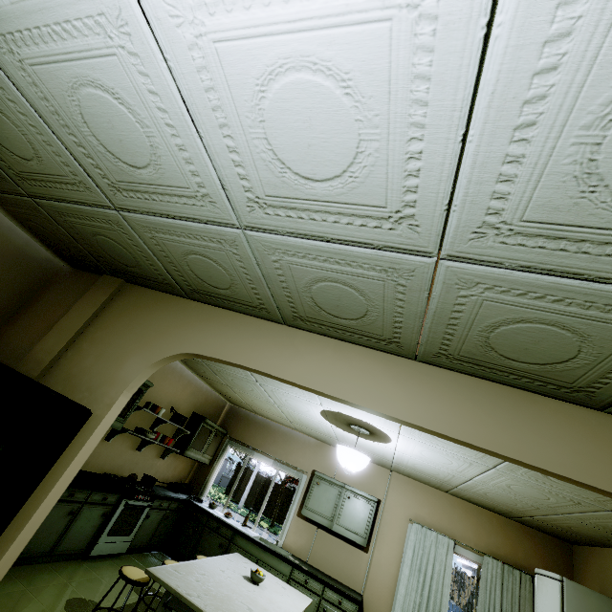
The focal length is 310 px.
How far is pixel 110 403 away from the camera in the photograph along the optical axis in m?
2.34

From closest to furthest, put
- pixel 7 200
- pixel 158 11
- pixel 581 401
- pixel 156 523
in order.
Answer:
pixel 158 11 → pixel 581 401 → pixel 7 200 → pixel 156 523

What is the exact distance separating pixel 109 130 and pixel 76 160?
48cm

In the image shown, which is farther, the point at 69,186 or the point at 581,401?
the point at 69,186

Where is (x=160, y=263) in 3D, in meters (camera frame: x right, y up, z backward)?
(-1.16, 0.34, -2.44)

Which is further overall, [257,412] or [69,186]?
[257,412]

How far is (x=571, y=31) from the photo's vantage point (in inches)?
25.7

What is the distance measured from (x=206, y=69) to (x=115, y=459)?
5558 millimetres

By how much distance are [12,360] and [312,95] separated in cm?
346

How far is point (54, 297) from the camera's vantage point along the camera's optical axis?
126 inches

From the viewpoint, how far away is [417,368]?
80.8 inches

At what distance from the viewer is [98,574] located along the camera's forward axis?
3871 mm

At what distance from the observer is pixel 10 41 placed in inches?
49.4

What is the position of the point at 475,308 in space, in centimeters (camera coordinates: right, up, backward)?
(80, -1, -144)

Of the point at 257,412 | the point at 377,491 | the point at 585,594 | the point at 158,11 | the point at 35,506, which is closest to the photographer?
the point at 158,11

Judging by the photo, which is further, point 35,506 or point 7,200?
point 7,200

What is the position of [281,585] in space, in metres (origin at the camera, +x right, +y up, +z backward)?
(-0.30, -3.45, -3.77)

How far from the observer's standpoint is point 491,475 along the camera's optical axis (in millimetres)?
3572

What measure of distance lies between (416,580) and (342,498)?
1591 mm

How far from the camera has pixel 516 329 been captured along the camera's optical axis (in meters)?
1.45

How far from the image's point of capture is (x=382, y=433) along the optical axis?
13.1 ft

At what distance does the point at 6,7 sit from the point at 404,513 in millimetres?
7187

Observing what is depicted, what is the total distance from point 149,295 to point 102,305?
1.52 ft
